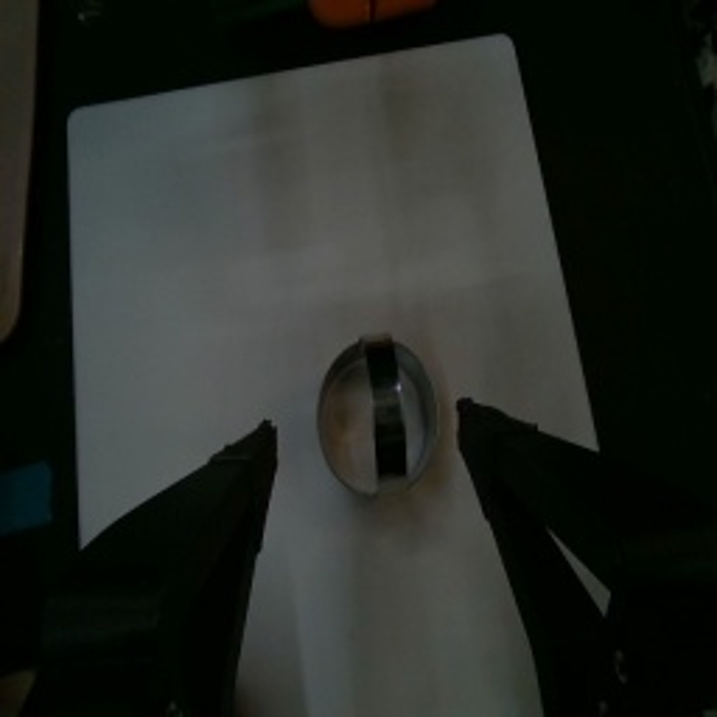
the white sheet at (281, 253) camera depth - 26.9 centimeters
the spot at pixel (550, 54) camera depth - 29.6 centimeters
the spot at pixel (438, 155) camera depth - 28.0 centimeters
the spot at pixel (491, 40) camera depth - 29.3 centimeters
